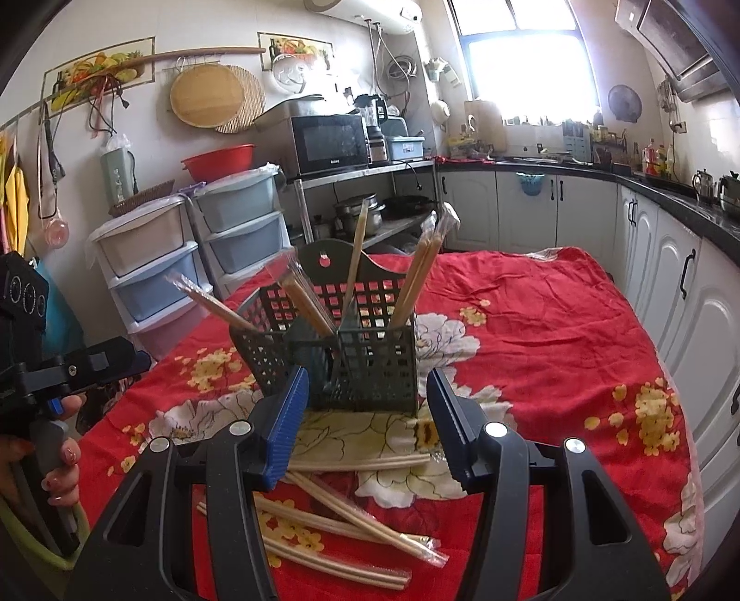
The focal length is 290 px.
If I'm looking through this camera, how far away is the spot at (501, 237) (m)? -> 1.759 metres
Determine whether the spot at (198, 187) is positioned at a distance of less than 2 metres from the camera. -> yes
